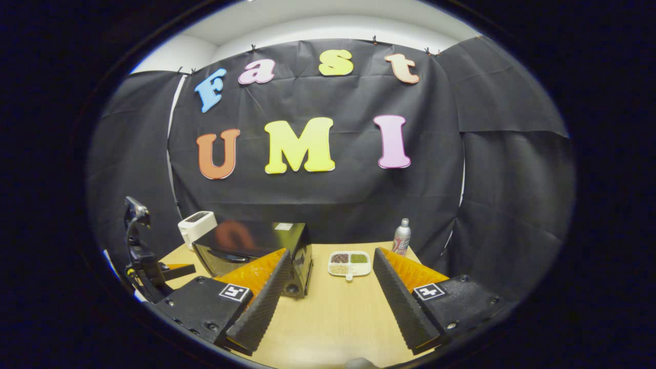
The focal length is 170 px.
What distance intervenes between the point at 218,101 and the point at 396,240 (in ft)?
4.045

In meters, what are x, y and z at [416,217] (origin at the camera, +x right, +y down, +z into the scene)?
(0.450, 0.171, 0.745)

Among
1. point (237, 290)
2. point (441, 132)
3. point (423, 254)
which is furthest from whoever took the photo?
point (423, 254)

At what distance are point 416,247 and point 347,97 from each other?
38.65 inches

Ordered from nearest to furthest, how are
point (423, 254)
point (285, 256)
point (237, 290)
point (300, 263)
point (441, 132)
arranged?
point (237, 290) → point (285, 256) → point (300, 263) → point (441, 132) → point (423, 254)

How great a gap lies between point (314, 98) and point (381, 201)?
0.656 meters

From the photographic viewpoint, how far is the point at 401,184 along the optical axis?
0.722 meters

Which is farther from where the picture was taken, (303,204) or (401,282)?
(303,204)

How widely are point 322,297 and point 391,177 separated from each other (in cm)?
62.3

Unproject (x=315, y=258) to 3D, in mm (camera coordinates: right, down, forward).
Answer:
(-57, 330, 621)

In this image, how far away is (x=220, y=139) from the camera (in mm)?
721

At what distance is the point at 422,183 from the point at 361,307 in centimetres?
66.1

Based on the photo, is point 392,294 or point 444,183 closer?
point 392,294

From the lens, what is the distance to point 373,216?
2.492 ft

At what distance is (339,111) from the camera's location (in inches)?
27.77

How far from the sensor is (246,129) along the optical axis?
0.717m

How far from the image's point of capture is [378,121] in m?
0.681

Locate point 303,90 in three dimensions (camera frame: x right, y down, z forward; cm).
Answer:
(-13.2, -56.5, 69.0)

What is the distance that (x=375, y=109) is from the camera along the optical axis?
2.253ft

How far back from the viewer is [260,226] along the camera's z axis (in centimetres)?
52.0

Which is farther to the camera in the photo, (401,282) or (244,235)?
(244,235)

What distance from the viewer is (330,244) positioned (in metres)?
0.801

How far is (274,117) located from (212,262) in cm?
75.9
